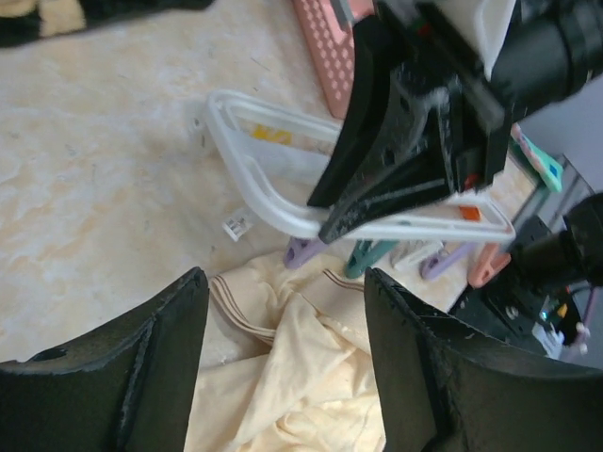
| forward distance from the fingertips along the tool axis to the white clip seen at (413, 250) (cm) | 17 |
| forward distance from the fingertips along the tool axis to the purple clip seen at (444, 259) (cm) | 17 |
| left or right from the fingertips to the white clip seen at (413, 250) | right |
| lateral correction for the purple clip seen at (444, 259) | right |
